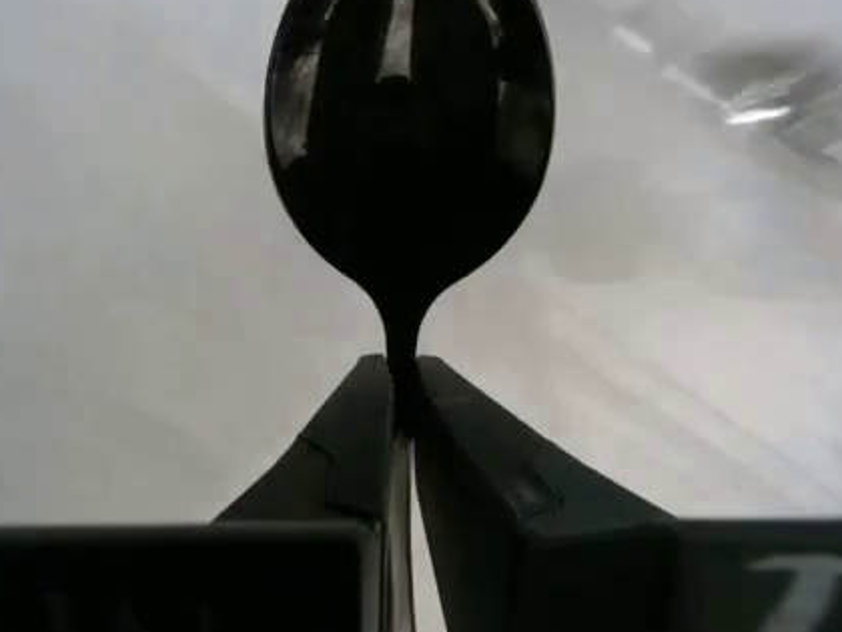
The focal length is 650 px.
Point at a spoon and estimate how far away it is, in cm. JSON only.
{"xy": [409, 117], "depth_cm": 9.2}
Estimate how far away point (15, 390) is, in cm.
22.4
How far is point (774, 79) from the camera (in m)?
0.17
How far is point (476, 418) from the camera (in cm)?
8.1
